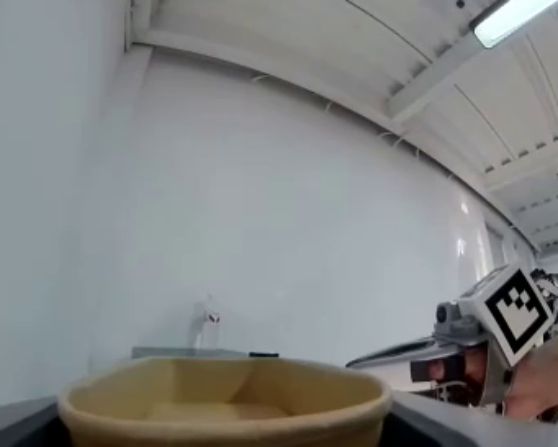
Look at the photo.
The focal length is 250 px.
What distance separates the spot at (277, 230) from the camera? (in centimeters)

I'd estimate 132.2 centimeters.

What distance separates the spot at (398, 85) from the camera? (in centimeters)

I'd estimate 207.6 centimeters.

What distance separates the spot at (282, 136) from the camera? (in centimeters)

I'd estimate 164.0 centimeters.

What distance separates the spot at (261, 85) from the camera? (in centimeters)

I'd estimate 177.3 centimeters.

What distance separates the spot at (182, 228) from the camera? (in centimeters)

I'd estimate 106.1 centimeters.

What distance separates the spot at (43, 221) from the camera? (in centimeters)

I'd estimate 53.6 centimeters.

